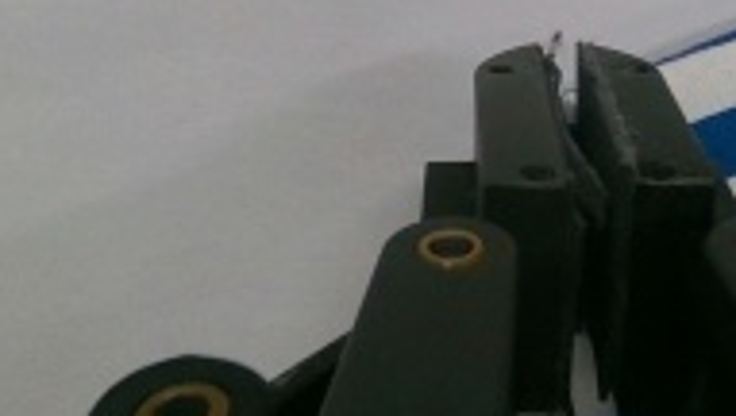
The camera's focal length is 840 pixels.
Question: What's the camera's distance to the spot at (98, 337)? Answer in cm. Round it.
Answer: about 11 centimetres

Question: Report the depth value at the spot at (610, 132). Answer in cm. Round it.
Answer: about 8 centimetres

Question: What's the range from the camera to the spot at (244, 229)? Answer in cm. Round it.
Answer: about 11 centimetres

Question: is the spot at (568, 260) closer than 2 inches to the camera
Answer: no

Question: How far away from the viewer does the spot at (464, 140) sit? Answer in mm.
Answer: about 114 millimetres

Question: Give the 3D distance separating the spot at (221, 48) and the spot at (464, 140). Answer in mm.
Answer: about 37 millimetres

